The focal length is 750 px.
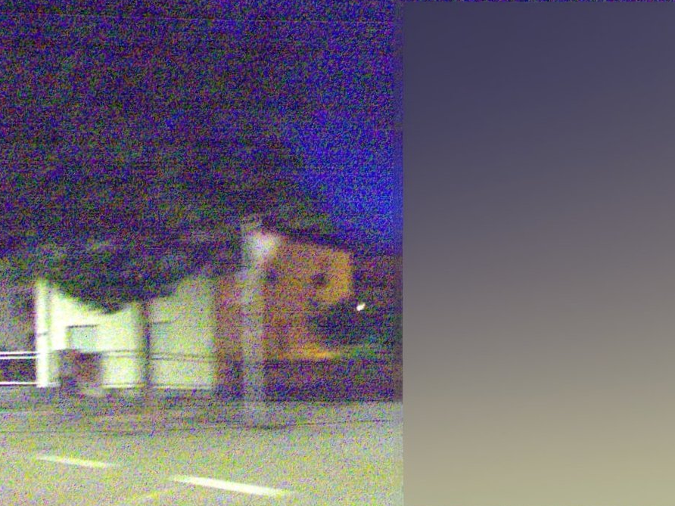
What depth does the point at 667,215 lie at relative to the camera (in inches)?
694

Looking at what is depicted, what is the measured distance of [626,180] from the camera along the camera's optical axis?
18.1m

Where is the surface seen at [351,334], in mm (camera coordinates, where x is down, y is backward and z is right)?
(2247, -21290, 430)

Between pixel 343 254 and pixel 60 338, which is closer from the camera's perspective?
pixel 60 338

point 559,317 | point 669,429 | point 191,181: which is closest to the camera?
point 669,429

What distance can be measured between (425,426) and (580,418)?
2.56 meters

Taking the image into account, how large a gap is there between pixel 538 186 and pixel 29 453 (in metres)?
13.6

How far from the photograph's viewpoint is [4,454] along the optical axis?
414 inches

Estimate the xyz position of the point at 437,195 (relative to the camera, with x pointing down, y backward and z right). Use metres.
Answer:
(-1.54, -20.93, 2.81)

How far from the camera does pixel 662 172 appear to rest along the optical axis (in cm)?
1770

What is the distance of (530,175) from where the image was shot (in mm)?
19445

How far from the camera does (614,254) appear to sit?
712 inches

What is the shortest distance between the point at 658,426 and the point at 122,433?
8.73 m

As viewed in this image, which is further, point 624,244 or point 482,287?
point 482,287

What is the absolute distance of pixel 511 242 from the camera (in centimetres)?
1956

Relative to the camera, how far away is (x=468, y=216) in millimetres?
20394

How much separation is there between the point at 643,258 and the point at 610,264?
32.1 inches

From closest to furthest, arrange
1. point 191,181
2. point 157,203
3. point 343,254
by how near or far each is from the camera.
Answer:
point 157,203, point 191,181, point 343,254

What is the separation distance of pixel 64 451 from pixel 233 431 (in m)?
2.78

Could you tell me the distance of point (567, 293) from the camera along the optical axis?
18.6 metres

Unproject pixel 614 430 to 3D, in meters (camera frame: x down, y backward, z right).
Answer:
(2.45, -10.24, 3.94)

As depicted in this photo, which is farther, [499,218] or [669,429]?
[499,218]

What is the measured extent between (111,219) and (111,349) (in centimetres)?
1564
